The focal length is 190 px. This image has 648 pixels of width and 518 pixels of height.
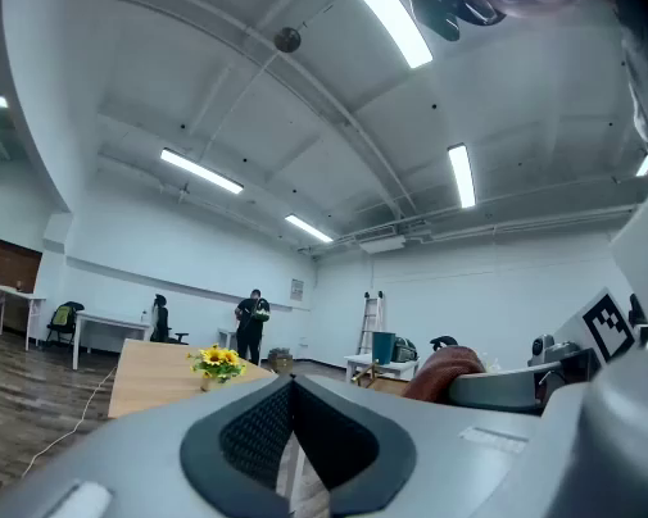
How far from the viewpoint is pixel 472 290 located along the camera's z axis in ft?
10.73

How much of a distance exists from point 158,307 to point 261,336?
6.021 ft

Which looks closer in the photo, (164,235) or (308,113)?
(308,113)

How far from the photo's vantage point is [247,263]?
159.73 inches

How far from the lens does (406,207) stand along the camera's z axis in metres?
3.86

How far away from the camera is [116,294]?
2.04 m

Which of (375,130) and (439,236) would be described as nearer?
(375,130)

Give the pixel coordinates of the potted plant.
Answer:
[220,360]

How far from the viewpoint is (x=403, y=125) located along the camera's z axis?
2263mm

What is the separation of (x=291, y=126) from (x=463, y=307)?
4132 mm

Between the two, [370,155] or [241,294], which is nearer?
[370,155]

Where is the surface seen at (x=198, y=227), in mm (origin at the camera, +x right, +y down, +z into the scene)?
(-2425, -674, 3303)

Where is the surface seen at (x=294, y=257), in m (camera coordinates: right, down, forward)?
(-0.793, -0.060, 5.204)

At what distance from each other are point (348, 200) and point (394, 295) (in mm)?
2245

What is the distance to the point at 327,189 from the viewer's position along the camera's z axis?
354.4cm

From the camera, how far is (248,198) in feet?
11.72

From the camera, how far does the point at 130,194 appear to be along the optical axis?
2.33 metres

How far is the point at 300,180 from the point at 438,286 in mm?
3327
